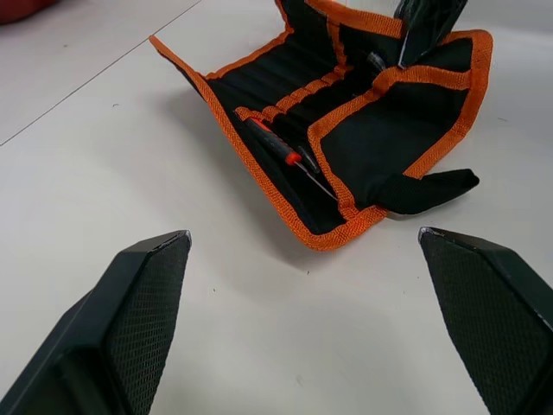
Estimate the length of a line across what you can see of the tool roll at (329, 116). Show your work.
Physical size ≈ 15.2 cm
Endpoints: (233, 146), (489, 68)
Apparent size = sqrt((489 - 233)^2 + (146 - 68)^2) = 268 px
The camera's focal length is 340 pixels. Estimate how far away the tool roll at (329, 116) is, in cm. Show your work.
Distance from the camera = focal length * physical size / apparent size = 340 * 15.2 / 268 = 19.3 cm
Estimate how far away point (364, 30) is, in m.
0.214
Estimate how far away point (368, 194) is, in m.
0.182
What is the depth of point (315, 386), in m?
0.134
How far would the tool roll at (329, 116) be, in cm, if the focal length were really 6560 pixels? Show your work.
Distance from the camera = focal length * physical size / apparent size = 6560 * 15.2 / 268 = 372.1 cm
